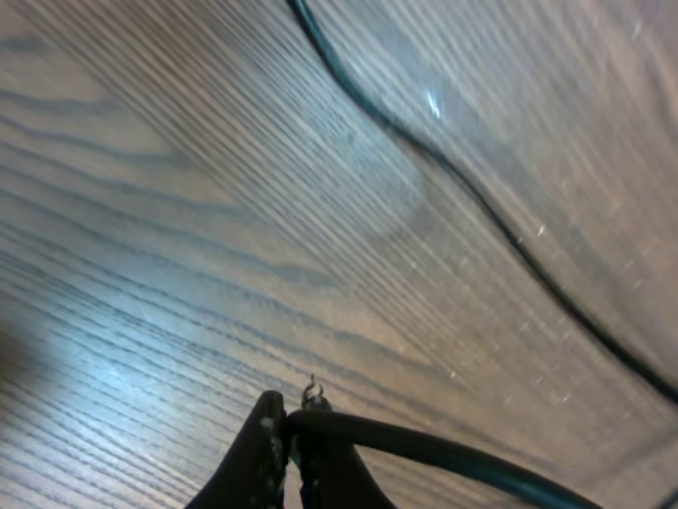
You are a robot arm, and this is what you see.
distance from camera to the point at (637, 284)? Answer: Close to 9.4 inches.
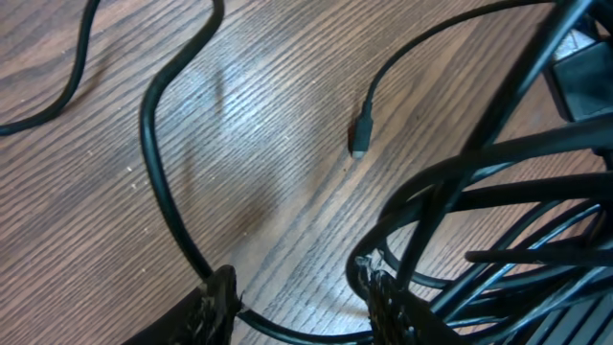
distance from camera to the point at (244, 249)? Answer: Close to 8.0 inches.
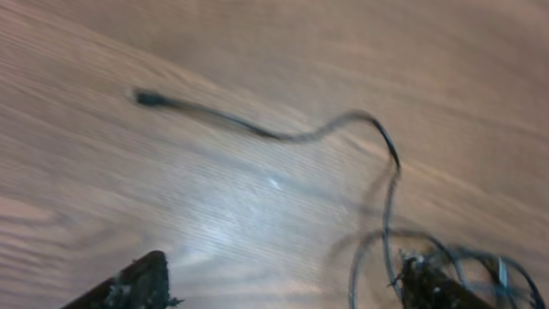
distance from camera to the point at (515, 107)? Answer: Close to 18.3 inches.
